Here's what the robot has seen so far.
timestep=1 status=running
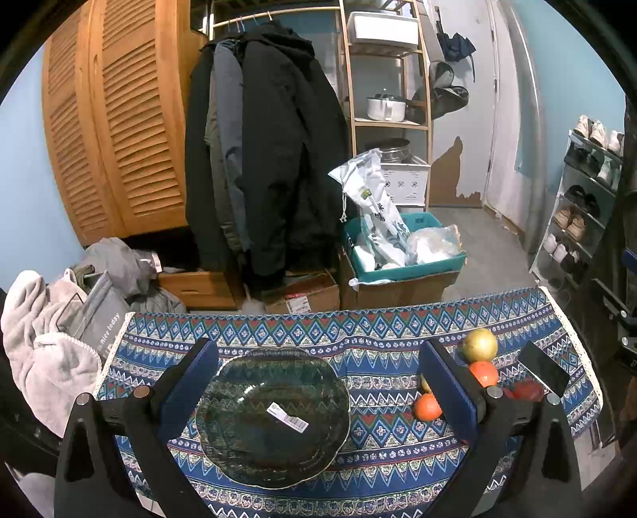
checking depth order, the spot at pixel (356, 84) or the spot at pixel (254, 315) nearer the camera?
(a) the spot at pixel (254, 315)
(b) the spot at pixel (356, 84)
a
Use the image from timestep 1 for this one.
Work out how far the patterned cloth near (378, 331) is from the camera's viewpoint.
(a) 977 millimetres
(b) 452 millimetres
b
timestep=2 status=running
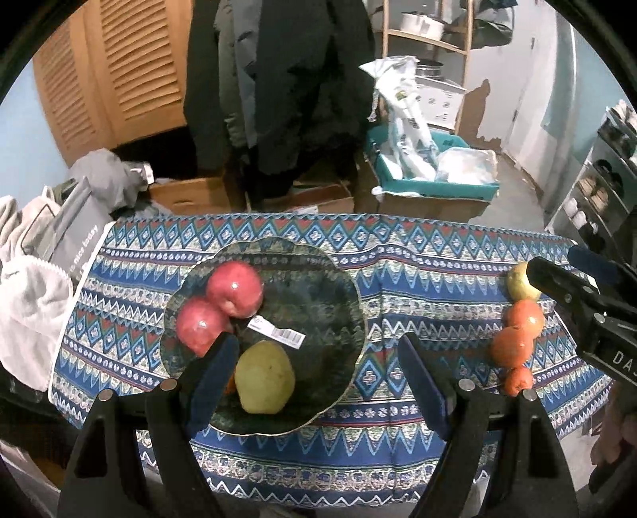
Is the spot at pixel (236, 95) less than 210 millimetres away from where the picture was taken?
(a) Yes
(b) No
b
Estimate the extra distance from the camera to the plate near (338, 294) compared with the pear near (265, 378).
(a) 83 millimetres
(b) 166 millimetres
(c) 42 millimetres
a
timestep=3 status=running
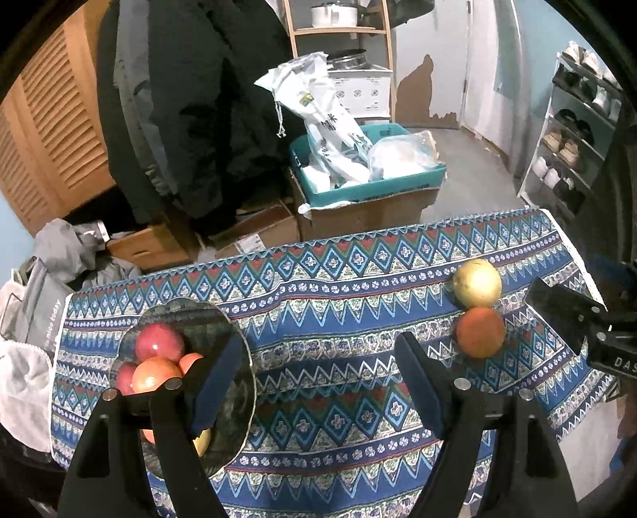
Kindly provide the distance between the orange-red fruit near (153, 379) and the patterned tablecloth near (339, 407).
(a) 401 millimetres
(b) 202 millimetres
b
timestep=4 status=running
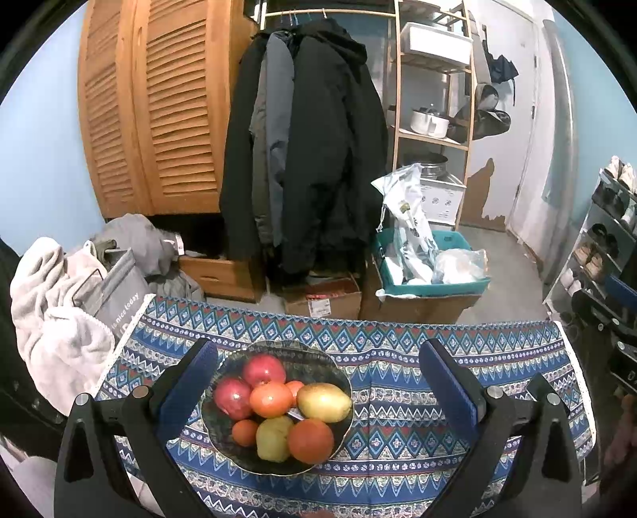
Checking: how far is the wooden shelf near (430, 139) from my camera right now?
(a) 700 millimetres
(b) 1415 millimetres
a
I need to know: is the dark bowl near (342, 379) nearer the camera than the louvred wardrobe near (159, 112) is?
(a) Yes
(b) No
a
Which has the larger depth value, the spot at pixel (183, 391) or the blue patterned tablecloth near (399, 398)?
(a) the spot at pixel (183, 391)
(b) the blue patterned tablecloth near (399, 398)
b
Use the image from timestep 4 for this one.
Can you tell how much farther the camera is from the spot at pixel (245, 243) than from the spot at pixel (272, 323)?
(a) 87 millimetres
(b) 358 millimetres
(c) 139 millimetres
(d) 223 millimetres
d
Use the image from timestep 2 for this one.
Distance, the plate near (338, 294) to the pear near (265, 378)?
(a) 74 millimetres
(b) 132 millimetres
b
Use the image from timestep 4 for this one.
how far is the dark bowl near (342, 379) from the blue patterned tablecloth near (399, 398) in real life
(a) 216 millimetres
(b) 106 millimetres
b
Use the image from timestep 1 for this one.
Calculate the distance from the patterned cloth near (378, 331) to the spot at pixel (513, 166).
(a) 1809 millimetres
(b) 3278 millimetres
a
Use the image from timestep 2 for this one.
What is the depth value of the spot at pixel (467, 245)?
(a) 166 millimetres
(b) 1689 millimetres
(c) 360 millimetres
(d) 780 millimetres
c
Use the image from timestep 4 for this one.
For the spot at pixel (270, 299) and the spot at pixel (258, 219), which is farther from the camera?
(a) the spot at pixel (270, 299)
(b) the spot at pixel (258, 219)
a
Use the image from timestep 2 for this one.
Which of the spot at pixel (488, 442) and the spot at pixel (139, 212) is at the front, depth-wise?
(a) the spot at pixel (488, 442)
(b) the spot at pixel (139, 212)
a
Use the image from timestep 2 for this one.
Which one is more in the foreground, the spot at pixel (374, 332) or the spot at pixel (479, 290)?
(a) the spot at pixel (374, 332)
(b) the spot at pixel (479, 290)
a
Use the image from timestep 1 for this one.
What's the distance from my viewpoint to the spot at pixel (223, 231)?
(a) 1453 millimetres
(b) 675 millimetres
b
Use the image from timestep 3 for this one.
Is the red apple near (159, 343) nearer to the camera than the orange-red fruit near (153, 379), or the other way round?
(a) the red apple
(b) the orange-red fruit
b
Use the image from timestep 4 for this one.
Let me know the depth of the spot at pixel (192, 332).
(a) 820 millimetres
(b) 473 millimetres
b
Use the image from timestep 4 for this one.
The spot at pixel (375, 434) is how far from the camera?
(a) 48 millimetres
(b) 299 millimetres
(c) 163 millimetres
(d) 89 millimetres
b
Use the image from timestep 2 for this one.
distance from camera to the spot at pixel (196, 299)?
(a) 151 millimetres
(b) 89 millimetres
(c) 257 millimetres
c
